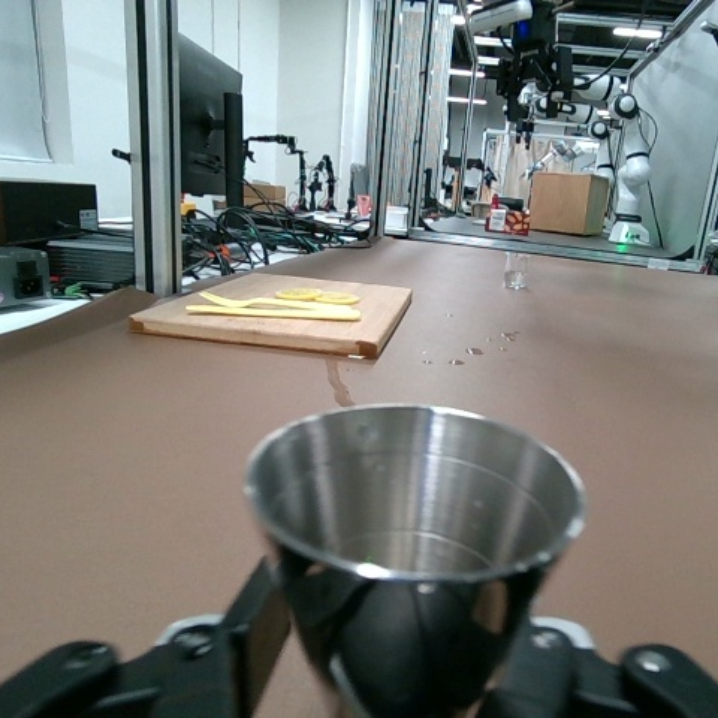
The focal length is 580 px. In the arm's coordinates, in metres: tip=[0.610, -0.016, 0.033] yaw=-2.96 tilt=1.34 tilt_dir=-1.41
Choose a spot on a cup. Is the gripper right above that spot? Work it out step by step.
Cup: pixel (415, 537)
Going straight down, the gripper lands at: (378, 714)
Offset right in the image ~ 0.006 m
Offset up in the image ~ -0.033 m, ignoring height (the point only appears above the landing spot because of the viewpoint)
Image right, in the arm's axes = (cos(yaw), sin(yaw)) = (cos(-2.96), sin(-2.96)) = (-0.984, -0.181)
Image up, in the arm's axes = (-sin(yaw), cos(yaw)) = (0.181, -0.984)
Move = offset right * image right + offset up * image up = 0.006 * (-0.984, -0.181) + (-0.033) * (0.181, -0.984) = (-0.012, 0.031) m
New position = tip + move = (0.610, -0.016) + (-0.012, 0.031) = (0.598, 0.015) m
Length of the move = sqrt((-0.012)**2 + 0.031**2) = 0.033 m
Lined up (within 0.02 m)? 0.033 >= 0.02, so no
